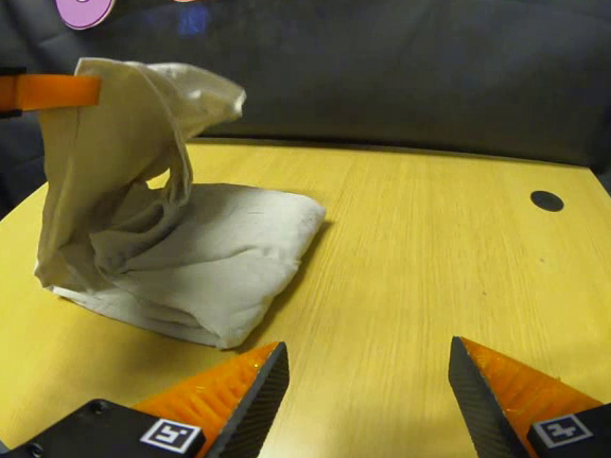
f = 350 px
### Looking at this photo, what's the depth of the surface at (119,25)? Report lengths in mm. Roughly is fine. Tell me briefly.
501 millimetres from the camera.

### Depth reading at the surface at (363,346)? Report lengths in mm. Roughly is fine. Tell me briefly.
292 millimetres or so.

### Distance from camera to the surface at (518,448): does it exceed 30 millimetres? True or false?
true

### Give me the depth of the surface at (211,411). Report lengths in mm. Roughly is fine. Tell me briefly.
Around 93 millimetres.

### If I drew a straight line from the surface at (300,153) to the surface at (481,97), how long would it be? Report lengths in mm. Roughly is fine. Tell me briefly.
About 338 millimetres apart.

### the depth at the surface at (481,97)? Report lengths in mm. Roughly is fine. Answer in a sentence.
It's 450 millimetres away.

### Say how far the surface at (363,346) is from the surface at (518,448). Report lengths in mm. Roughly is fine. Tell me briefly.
approx 240 millimetres

